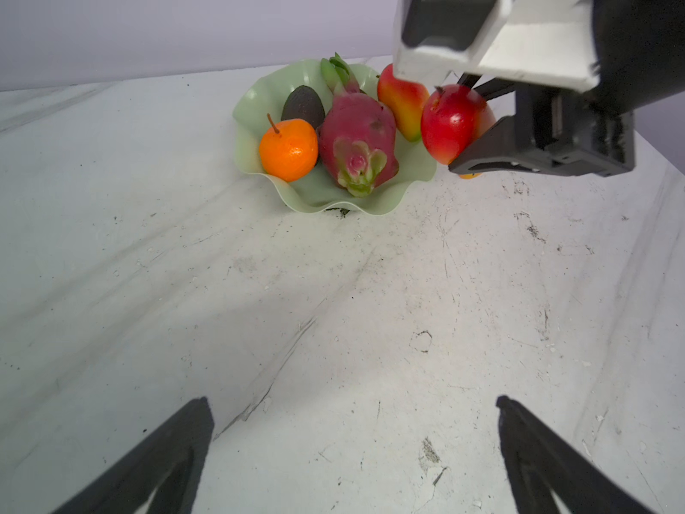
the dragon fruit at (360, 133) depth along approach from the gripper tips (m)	0.242
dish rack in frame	Nope.
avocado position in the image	(302, 106)
